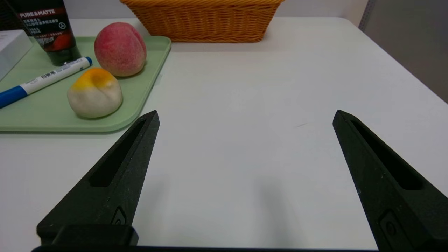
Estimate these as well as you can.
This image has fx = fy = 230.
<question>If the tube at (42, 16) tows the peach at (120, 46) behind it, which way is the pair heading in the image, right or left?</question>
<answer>left</answer>
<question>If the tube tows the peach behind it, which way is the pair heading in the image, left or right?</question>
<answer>left</answer>
